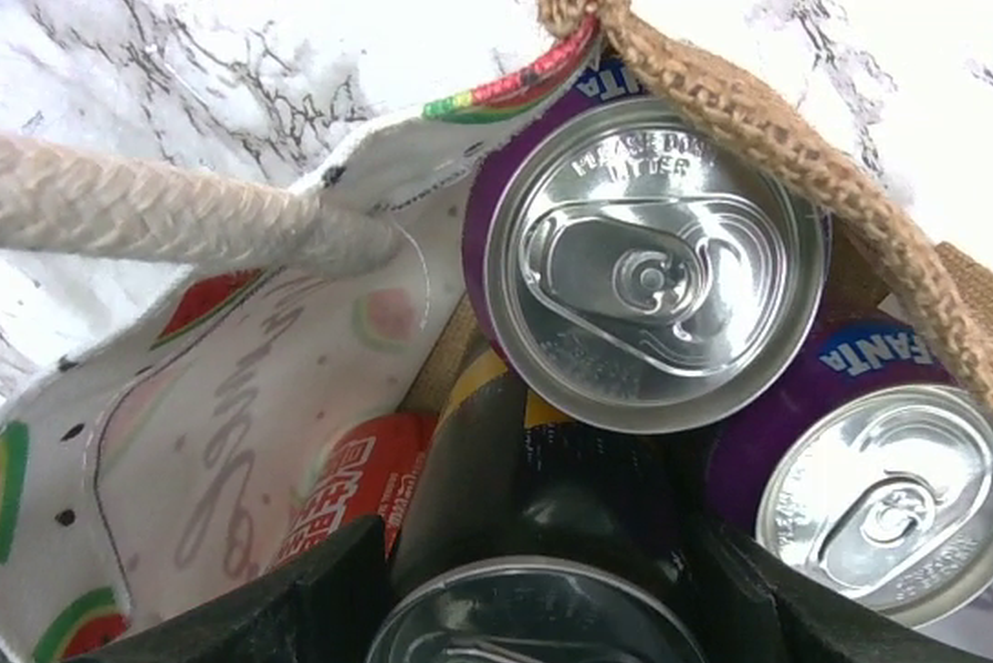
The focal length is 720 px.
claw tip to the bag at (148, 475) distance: 7.9 cm
